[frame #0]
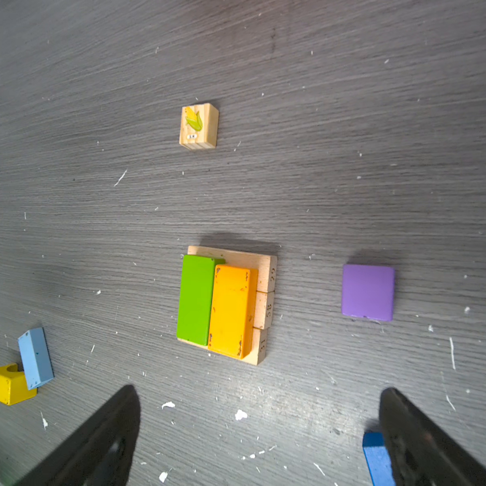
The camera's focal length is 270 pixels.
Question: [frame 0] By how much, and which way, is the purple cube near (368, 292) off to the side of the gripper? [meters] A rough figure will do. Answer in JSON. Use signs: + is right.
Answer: {"right_m": 0.07}

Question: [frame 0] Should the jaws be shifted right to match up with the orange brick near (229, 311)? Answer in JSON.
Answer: {"estimate": false}

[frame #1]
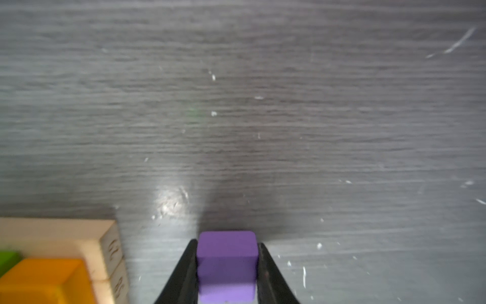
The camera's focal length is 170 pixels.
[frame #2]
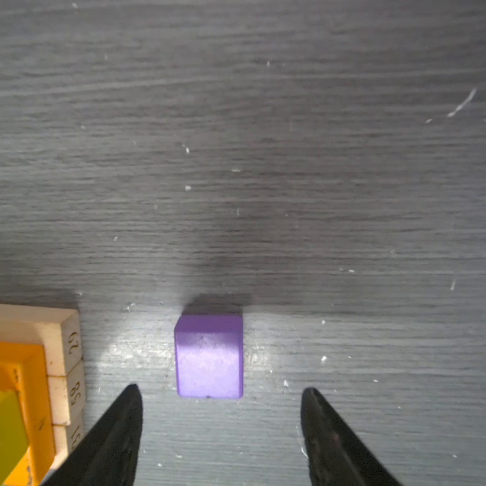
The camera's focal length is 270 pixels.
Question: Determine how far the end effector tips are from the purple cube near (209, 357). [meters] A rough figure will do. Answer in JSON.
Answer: {"estimate_m": 0.02}

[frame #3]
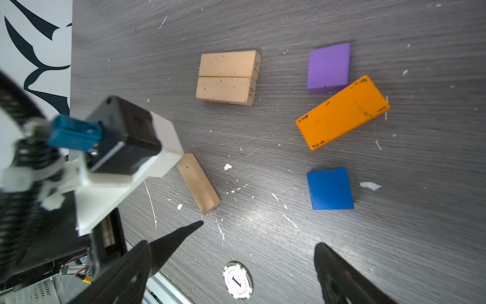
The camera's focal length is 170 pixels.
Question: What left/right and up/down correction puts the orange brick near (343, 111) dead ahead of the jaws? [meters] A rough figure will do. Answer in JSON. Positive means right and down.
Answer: {"right_m": 0.09, "down_m": -0.06}

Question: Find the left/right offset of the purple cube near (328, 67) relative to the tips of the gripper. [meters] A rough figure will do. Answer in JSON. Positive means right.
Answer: {"right_m": 0.08}

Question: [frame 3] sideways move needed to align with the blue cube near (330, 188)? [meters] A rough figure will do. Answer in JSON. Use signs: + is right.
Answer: {"right_m": 0.08}

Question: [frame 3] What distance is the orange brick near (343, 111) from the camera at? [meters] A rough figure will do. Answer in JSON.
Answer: {"estimate_m": 0.13}

